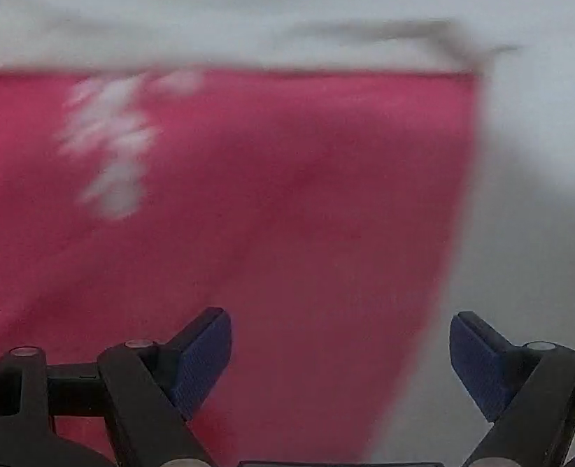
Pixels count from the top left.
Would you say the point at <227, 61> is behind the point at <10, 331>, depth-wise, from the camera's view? Yes
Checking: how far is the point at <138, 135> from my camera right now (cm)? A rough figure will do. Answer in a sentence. From the lens, the point at <138, 135> is about 24 centimeters away.
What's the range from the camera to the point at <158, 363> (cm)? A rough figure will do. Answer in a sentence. The image puts the point at <158, 363> at a depth of 10 centimeters.
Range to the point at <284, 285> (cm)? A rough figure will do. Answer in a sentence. The image puts the point at <284, 285> at a depth of 22 centimeters.
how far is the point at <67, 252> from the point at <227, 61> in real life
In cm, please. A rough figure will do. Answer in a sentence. Measured point to point, the point at <227, 61> and the point at <67, 252> are 13 centimeters apart.
